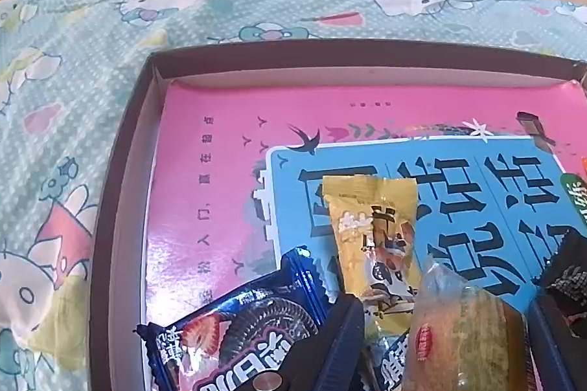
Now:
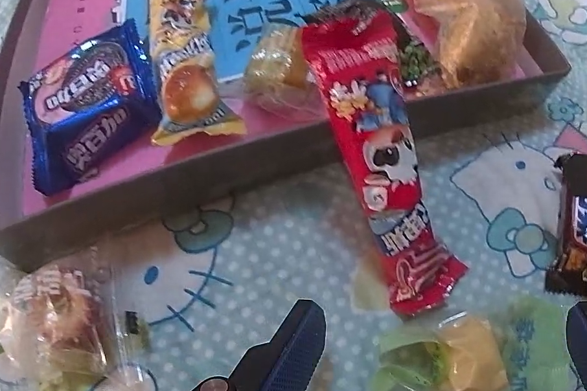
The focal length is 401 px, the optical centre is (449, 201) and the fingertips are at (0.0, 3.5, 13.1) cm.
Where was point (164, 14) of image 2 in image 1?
[371, 269]
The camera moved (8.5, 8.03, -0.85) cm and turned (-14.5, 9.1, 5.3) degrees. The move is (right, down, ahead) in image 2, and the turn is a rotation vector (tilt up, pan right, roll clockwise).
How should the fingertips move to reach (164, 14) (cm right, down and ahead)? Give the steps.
In image 1: (371, 269)
Lens distortion: too large to triangulate
Depth ≈ 13.5 cm
Right of the camera ≈ -13.2 cm
Down from the camera ≈ -8.7 cm
From the fingertips = (right, down, depth) - fingertips = (-13.2, -8.7, 13.5) - (0.0, 3.5, 13.1) = (-13.2, -12.2, 0.4) cm
Would closing now pinch that exact spot? no
